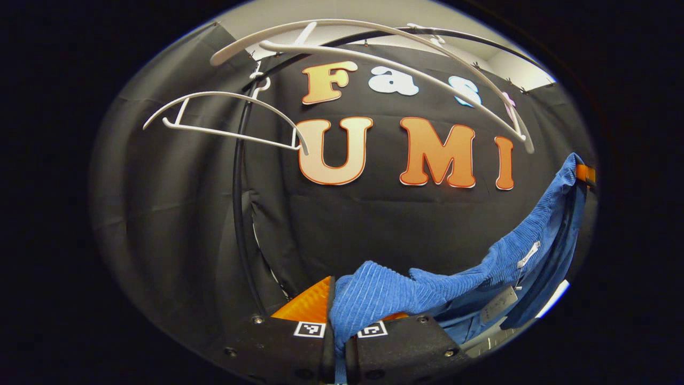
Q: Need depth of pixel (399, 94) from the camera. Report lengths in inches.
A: 23.2 inches
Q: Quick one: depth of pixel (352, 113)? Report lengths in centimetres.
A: 62.8 centimetres
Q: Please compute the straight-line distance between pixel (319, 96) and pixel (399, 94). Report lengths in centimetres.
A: 35.2 centimetres
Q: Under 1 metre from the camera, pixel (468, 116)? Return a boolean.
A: true
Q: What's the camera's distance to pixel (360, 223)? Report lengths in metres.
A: 0.663 metres
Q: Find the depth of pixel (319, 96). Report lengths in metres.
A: 0.635 metres
